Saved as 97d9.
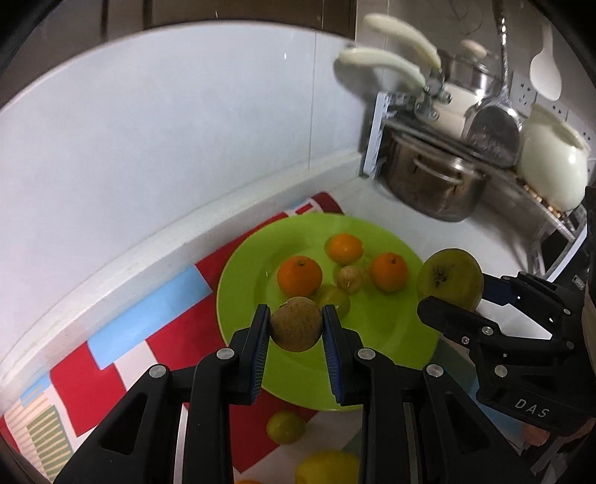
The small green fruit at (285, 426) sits 4.9 inches from the camera.
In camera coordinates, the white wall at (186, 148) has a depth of 6.8 inches.
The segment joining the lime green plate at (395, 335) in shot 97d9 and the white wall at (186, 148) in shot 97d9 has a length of 10.1 inches.
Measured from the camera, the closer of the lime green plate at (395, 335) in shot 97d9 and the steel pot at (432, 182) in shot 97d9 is the lime green plate.
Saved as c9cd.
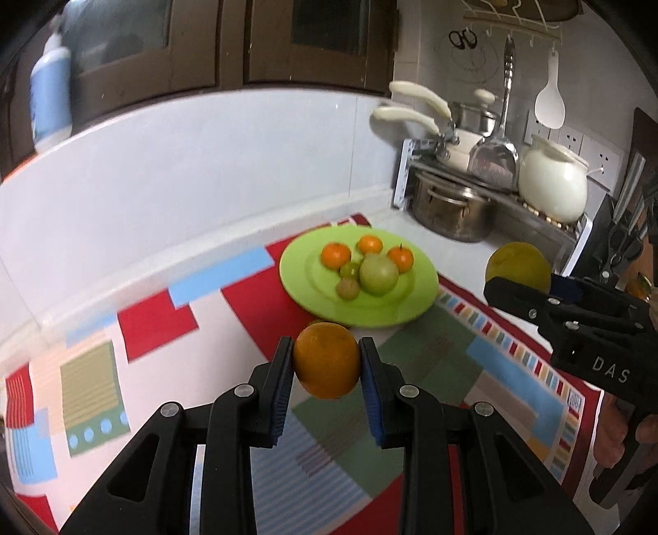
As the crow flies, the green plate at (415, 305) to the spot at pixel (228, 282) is 9.7 inches.
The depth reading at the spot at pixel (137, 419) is 6.7 inches.
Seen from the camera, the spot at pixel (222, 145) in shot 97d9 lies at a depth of 7.8 inches.
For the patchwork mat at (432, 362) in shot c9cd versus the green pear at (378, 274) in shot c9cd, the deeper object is the green pear.
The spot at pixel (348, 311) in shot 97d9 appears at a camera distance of 7.7 inches.
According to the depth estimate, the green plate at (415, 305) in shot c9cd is 11.6 inches from the camera.
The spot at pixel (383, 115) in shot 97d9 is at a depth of 11.5 inches.
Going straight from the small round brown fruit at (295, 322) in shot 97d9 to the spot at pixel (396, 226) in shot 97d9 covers 10.3 inches.
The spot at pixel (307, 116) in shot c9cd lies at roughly 12.6 inches from the camera.
